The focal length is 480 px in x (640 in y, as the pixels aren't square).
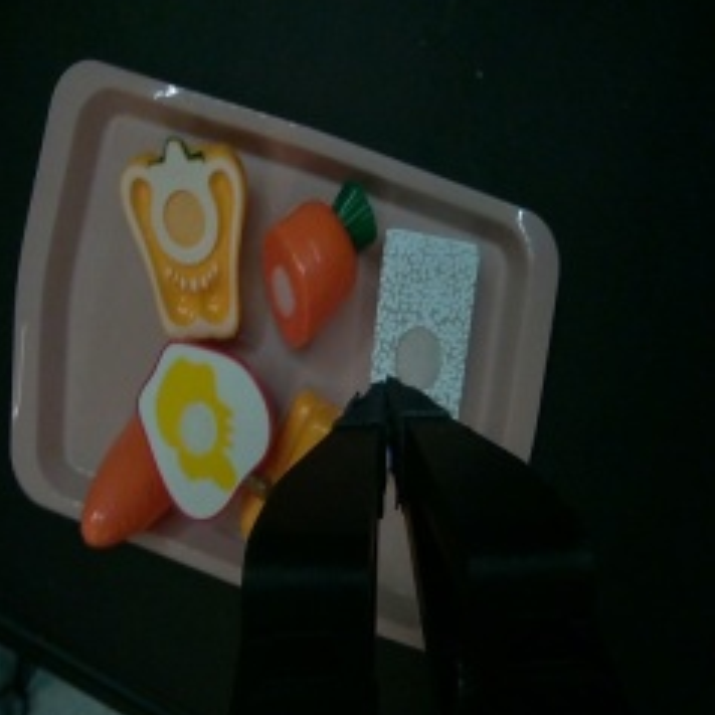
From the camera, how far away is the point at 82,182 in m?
0.223

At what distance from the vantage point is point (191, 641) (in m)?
0.240

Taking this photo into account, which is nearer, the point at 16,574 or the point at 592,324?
the point at 592,324

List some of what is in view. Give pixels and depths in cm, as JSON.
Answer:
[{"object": "carrot", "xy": [309, 263], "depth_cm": 18.7}, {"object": "pink tray", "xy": [101, 149], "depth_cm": 22.3}, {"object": "rice", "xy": [429, 318], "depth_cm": 19.0}]

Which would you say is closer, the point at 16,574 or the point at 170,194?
the point at 170,194

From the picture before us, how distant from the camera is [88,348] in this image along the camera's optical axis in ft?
0.761

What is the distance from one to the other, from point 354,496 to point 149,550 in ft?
0.627

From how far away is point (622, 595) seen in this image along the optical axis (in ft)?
0.693

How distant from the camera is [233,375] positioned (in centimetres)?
19.9

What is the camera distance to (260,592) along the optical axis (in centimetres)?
7.1

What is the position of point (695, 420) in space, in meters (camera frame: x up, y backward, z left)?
(-0.021, -0.202, -0.147)

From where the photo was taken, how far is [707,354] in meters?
0.199

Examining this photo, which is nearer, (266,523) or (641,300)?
(266,523)

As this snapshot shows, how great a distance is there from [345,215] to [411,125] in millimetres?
44

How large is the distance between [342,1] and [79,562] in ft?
0.795

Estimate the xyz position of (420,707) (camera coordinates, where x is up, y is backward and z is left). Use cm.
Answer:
(-12.5, -22.6, -3.0)

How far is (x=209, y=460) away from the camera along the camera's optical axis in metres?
0.202

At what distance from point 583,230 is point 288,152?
0.131 metres
